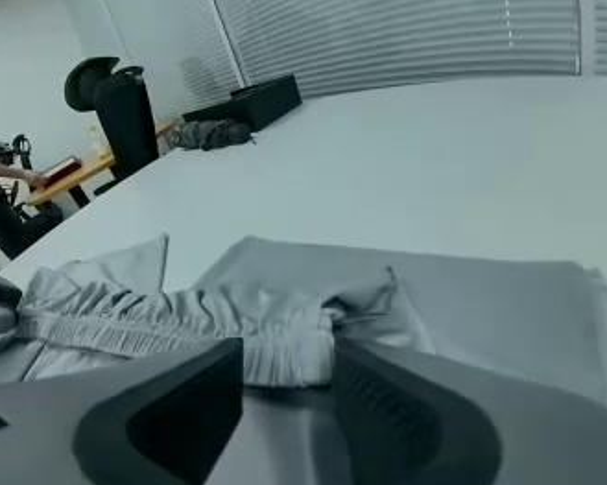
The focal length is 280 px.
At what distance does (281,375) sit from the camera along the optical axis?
5.61 inches

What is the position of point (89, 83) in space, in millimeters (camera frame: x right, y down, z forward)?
(-672, -473, 641)

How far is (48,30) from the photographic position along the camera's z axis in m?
1.517

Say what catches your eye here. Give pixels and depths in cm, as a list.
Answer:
- waistband (285,353): 14.1 cm

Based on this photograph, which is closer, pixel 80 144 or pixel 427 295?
pixel 427 295

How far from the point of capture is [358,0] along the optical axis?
52.9cm

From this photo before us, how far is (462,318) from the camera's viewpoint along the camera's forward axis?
5.61 inches

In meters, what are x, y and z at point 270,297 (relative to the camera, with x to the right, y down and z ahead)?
(-0.020, 0.033, 0.167)

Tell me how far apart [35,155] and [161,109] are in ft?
5.198

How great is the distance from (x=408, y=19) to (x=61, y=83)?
2970mm

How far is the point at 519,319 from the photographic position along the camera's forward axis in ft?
0.423

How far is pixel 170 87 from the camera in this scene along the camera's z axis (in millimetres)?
1298

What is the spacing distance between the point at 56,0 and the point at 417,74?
3.264 meters

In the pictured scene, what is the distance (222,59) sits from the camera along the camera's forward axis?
0.943 metres

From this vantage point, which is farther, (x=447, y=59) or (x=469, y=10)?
(x=447, y=59)

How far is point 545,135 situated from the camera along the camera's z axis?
0.244 metres

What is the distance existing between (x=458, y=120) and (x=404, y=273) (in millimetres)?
282

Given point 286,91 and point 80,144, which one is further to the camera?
point 80,144
